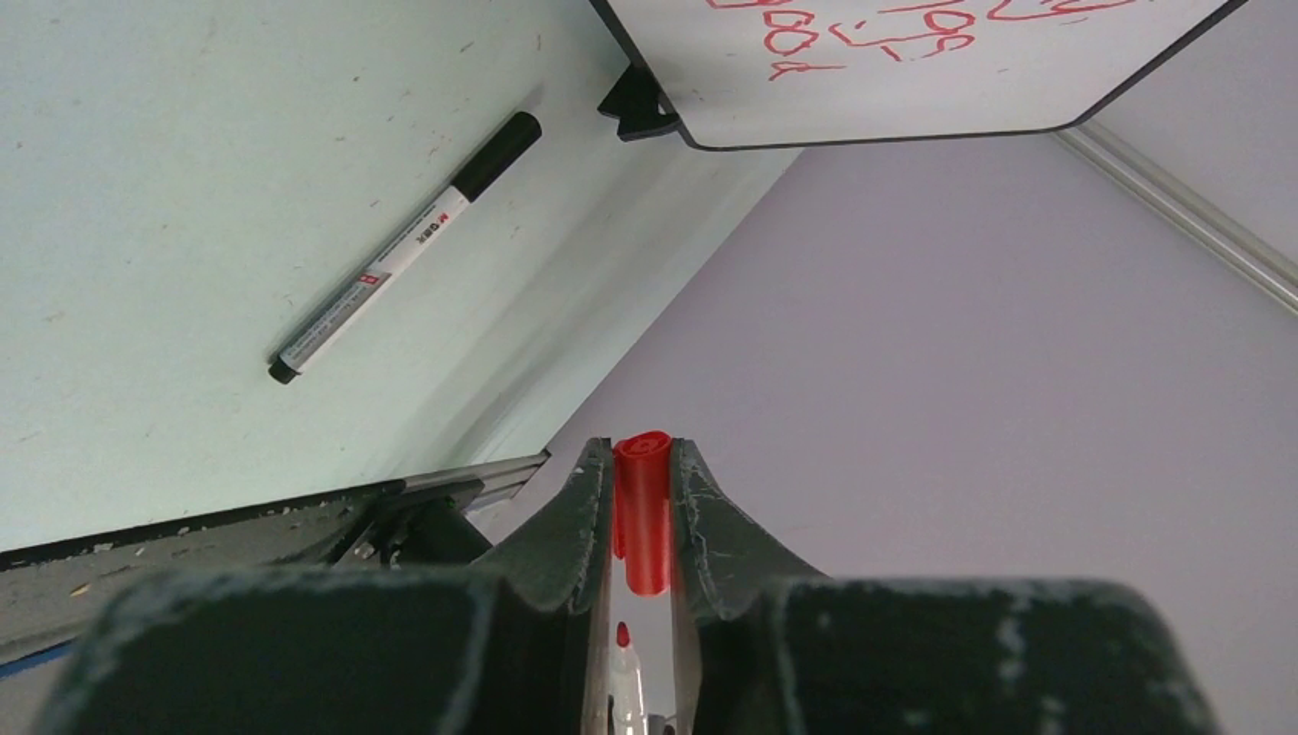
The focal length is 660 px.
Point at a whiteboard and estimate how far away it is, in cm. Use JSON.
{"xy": [785, 72], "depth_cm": 27.8}
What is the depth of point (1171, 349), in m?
0.76
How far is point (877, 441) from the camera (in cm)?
79.4
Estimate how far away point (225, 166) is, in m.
0.17
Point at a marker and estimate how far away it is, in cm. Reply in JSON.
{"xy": [512, 141], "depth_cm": 26.1}
